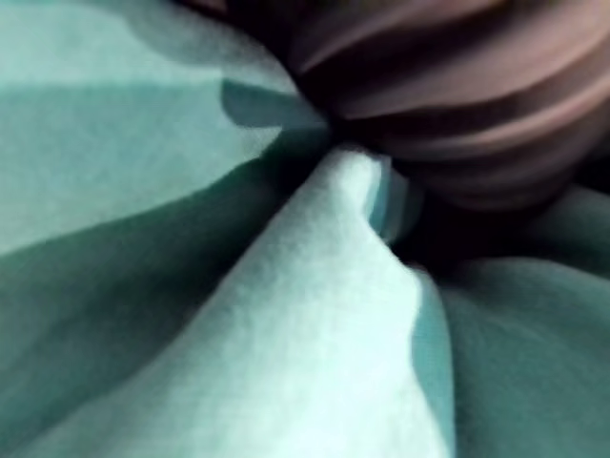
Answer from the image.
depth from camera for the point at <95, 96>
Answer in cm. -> Roughly 4.3 cm.
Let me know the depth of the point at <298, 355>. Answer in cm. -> Close to 3.7 cm.
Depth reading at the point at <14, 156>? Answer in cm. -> 3.7 cm from the camera.
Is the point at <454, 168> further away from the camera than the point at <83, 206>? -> yes
